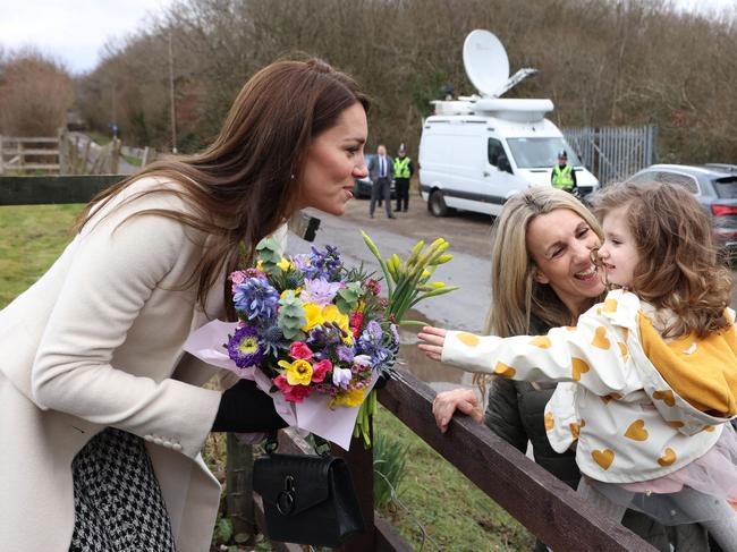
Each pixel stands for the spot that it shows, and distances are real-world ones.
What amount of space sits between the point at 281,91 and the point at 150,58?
44.4 metres

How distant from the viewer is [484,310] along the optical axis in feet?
30.2

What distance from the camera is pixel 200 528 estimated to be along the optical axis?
1.99 meters

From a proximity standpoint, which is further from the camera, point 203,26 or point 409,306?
point 203,26

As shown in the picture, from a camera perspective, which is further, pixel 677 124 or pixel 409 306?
pixel 677 124

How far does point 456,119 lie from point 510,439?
16144mm

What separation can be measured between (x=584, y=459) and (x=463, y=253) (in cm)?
1185

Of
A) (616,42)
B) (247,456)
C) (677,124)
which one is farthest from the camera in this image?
(616,42)

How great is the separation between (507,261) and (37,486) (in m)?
1.45

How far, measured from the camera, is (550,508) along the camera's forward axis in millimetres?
1464

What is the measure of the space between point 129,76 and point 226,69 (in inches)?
855

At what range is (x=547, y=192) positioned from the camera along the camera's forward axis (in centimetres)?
249

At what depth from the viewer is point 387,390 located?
221cm

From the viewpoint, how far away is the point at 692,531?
1.89 metres

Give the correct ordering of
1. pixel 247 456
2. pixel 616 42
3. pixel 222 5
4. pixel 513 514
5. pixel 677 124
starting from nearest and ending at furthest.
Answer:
1. pixel 513 514
2. pixel 247 456
3. pixel 677 124
4. pixel 616 42
5. pixel 222 5

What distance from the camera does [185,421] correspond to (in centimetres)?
162

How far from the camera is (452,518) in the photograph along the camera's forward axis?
3.90 m

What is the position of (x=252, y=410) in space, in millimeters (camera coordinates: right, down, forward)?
(-243, 282, 1673)

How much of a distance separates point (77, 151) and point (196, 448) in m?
25.7

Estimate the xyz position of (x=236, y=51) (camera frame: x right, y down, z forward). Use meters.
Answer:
(-4.96, -8.44, 30.08)

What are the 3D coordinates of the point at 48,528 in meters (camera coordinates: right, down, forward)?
(-0.62, 0.49, 1.56)

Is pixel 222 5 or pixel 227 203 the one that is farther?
pixel 222 5

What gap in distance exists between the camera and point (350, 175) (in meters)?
1.82
